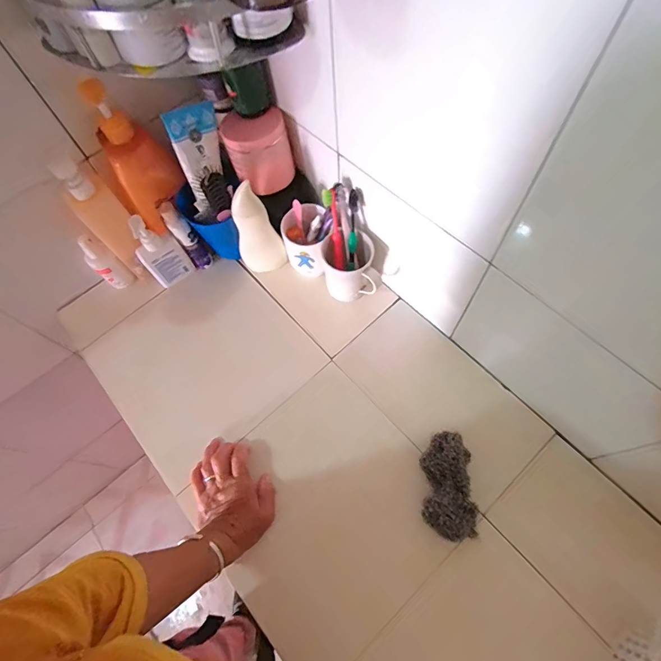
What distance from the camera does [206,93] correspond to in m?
0.536

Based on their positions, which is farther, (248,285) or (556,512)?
(248,285)

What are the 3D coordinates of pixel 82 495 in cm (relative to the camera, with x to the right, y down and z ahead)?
(-74.7, 49.6, 119.1)

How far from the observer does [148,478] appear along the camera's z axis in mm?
1256

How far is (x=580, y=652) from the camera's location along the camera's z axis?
464 mm

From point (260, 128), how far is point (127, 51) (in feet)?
0.644

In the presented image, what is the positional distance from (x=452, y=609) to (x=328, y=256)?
0.507 metres

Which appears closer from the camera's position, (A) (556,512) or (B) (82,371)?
(A) (556,512)

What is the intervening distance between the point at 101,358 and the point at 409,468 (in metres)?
0.514

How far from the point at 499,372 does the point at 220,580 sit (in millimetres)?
1002

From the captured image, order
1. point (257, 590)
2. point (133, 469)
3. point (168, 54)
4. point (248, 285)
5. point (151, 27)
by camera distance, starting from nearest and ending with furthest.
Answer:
point (151, 27), point (168, 54), point (257, 590), point (248, 285), point (133, 469)

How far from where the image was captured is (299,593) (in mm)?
509

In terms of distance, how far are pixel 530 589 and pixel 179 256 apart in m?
0.688

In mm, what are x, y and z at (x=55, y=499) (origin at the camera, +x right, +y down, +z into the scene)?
(-797, 488, 1144)

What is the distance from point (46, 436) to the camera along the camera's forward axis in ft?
2.710

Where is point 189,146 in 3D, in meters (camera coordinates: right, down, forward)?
(-0.193, -0.252, 0.541)

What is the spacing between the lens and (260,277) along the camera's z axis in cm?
70.7

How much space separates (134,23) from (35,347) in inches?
22.42

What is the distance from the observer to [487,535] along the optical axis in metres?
0.520

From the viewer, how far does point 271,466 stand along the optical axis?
571 mm

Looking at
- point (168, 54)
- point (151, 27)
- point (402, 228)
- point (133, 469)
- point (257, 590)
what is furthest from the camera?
point (133, 469)

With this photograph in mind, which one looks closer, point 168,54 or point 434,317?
point 168,54

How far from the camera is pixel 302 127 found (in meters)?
0.556
